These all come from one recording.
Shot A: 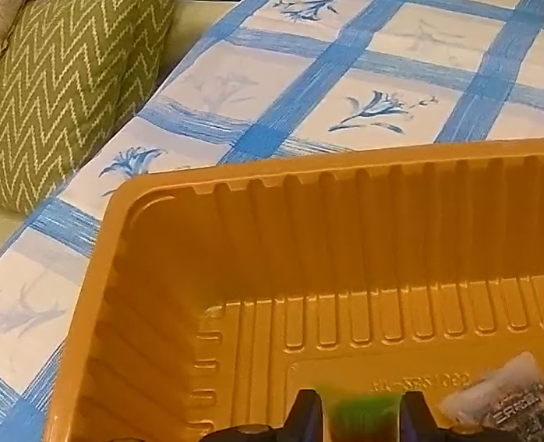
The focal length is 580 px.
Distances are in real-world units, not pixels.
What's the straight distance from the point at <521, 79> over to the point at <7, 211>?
Roughly 820 mm.
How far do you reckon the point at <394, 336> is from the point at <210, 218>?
They're about 100 mm apart.
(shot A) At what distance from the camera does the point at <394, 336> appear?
It's about 257 mm away.
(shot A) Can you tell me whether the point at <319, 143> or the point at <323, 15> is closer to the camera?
The point at <319, 143>, it seems.
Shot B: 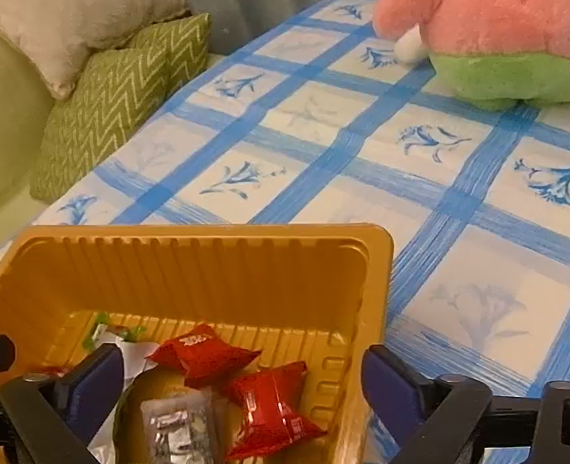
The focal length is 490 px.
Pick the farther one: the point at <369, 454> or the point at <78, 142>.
Probably the point at <78, 142>.
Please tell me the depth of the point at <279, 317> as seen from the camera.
Roughly 306 mm.
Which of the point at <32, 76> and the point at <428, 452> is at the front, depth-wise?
The nearer one is the point at <428, 452>.
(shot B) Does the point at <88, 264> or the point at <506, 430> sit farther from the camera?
I think the point at <88, 264>.
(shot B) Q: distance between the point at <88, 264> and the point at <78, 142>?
Roughly 730 mm in a straight line.
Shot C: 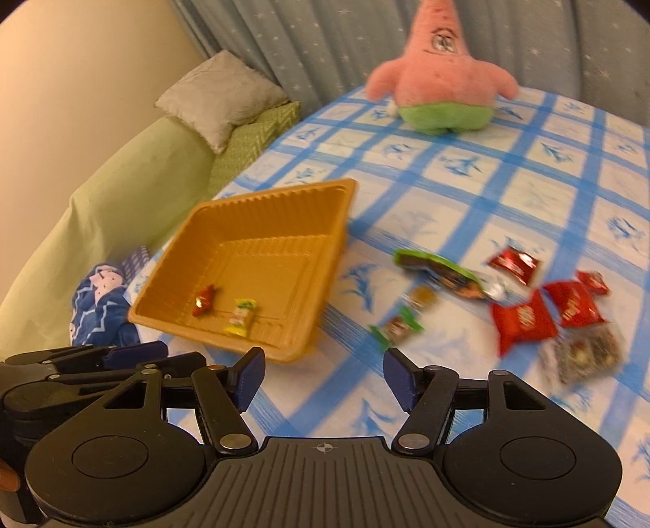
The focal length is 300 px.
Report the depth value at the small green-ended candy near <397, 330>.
The depth is 265 mm.
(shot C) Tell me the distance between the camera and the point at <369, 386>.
Looks like 255 mm.
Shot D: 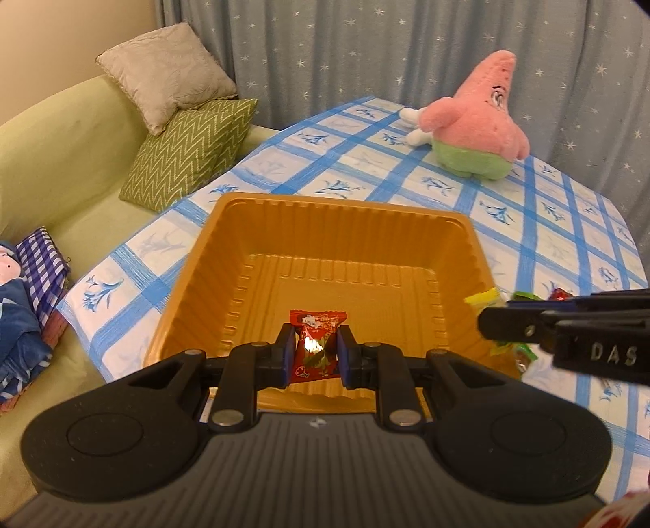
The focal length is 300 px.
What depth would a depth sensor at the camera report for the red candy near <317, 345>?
Roughly 141 mm from the viewpoint.
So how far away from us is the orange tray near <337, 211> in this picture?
Depth: 310 mm.
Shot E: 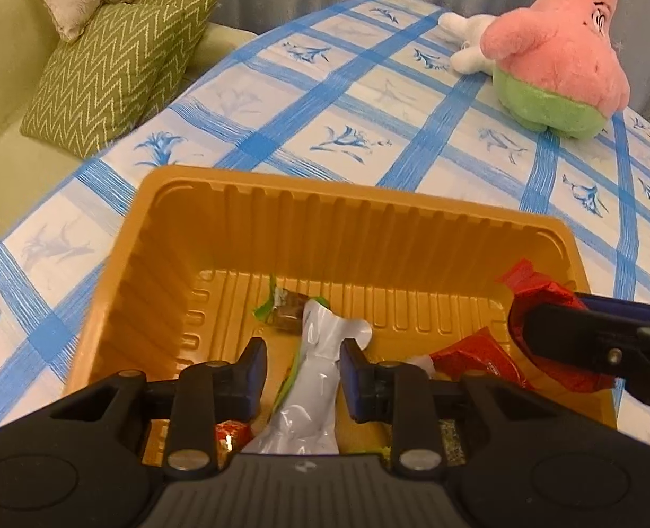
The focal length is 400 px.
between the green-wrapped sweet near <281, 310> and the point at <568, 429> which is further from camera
Farther: the green-wrapped sweet near <281, 310>
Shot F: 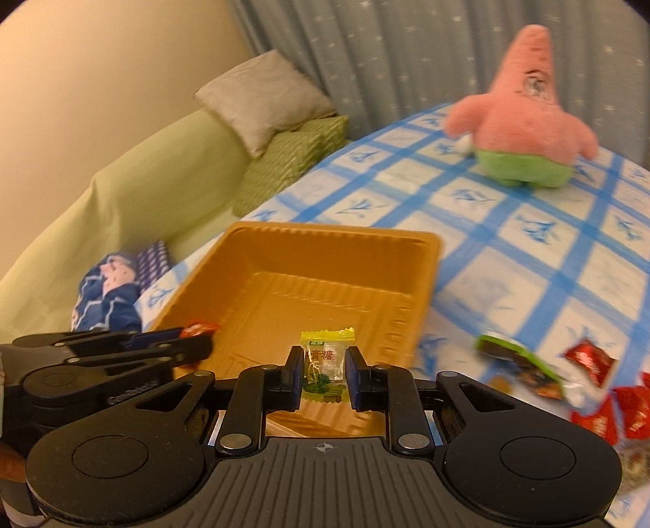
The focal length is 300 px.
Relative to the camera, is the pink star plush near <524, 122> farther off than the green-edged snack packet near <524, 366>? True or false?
true
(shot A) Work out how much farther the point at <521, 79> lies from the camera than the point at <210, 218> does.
The point at <521, 79> is 109 mm farther back.
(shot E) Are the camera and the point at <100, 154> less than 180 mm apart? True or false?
false
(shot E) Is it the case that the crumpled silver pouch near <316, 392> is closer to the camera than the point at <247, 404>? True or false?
false
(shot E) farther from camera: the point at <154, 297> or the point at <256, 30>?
The point at <256, 30>, I'd say.
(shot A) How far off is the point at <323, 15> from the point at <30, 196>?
About 577 mm.
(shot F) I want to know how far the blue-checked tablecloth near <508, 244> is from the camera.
About 316 mm.
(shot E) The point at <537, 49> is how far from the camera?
Approximately 314 mm.
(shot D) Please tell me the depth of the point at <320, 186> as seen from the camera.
Maybe 445 mm.
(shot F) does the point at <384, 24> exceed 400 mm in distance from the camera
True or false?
true
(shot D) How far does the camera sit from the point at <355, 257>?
The point at <355, 257> sits about 337 mm away.
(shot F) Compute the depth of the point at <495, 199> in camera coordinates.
Looks like 370 mm.
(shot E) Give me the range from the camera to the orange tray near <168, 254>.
The depth is 218 mm.
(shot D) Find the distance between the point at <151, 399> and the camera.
Estimated at 61 mm.
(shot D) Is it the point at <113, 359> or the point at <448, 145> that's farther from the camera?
It's the point at <448, 145>.
